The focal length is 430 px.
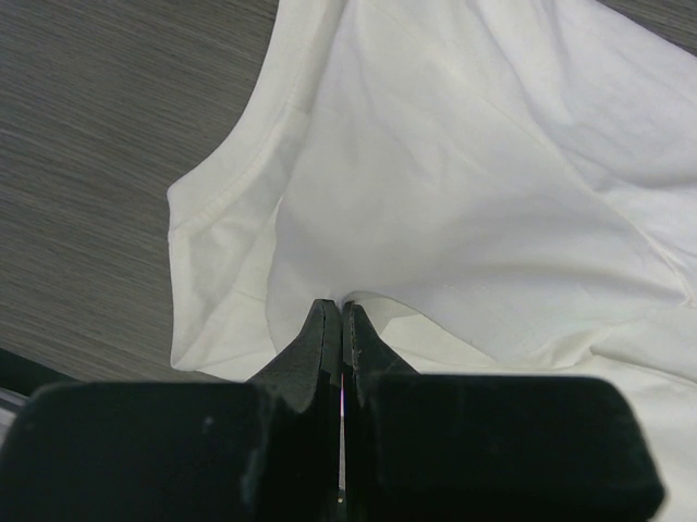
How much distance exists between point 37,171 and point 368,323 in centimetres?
25.7

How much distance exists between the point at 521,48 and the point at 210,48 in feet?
0.584

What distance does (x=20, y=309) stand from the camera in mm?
276

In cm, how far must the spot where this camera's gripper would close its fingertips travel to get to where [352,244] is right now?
10.6

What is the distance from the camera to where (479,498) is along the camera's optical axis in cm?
2.9

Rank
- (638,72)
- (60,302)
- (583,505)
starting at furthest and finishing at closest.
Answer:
1. (60,302)
2. (638,72)
3. (583,505)

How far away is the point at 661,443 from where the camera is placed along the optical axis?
0.257 metres

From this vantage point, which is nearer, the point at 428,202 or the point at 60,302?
the point at 428,202

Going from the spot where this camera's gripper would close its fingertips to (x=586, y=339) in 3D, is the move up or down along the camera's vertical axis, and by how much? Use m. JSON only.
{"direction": "down", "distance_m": 0.027}

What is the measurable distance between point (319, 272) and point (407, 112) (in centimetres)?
10.6

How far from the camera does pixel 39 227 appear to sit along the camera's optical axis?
26.9 centimetres

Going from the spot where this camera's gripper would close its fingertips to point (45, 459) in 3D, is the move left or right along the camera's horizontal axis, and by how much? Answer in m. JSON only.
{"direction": "left", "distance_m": 0.019}

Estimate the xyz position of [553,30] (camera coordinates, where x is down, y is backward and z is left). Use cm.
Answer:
(-12.9, -23.5, -11.3)

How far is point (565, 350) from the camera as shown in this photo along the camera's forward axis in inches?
9.79

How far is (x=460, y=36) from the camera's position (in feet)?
0.778

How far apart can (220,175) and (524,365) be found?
21.1 cm

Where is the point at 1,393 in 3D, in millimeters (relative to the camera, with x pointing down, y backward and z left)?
(87, -283, 233)

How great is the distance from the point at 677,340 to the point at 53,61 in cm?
40.9

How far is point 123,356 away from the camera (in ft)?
0.902

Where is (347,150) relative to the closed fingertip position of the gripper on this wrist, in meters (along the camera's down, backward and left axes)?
(-0.083, -0.098, -0.002)

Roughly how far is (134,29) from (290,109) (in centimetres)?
10.5

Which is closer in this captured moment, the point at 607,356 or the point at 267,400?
the point at 267,400

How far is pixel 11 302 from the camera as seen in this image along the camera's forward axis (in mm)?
276

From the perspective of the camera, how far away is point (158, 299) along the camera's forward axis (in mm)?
269

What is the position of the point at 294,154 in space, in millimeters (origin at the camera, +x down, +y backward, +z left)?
(-64, -252, 32)

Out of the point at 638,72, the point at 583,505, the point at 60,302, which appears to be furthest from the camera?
the point at 60,302

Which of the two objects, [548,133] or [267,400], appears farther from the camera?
[548,133]
